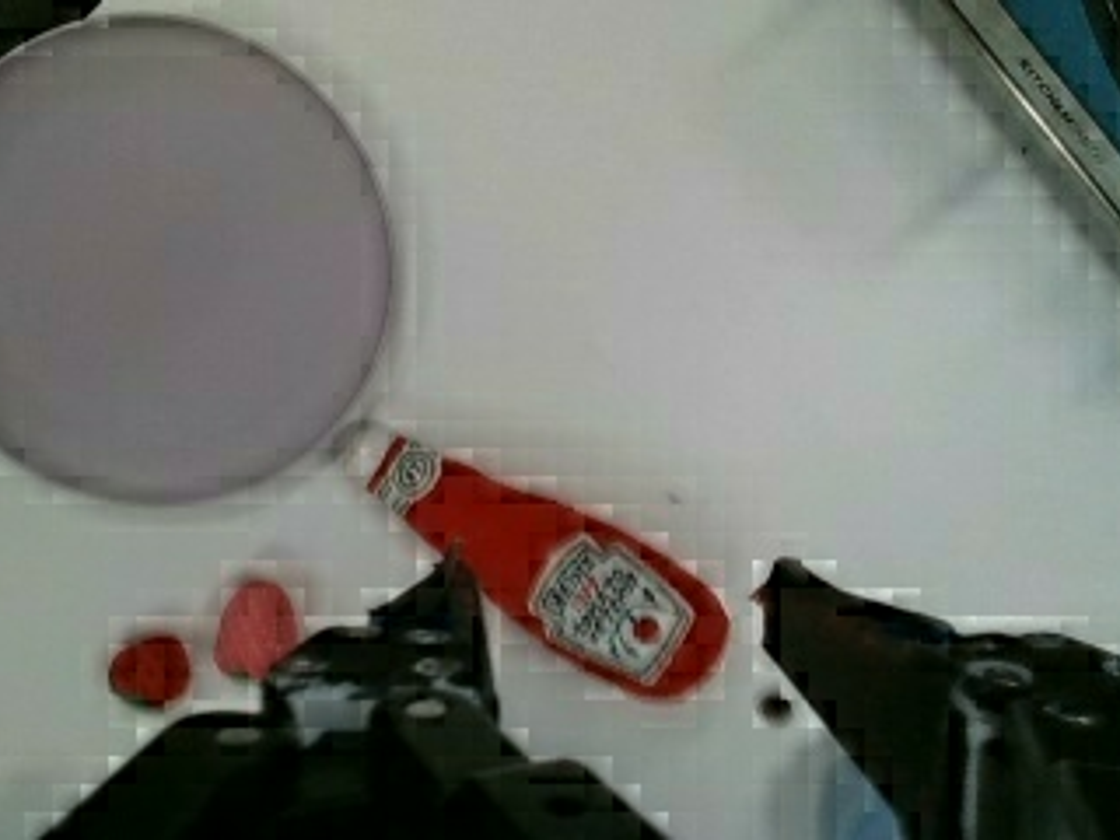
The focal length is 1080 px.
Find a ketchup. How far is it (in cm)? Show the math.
Position in the image: (600, 596)
Edge pixels: (349, 447), (712, 665)
Size in the image = √((712 - 349)² + (665 - 447)²) = 423 px
Real size ≈ 20.6 cm
Distance from the camera = focal length × real size / size in the image = 1080 × 20.6 / 423 = 52.6 cm
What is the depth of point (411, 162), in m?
0.557
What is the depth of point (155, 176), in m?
0.527
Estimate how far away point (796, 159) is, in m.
0.565
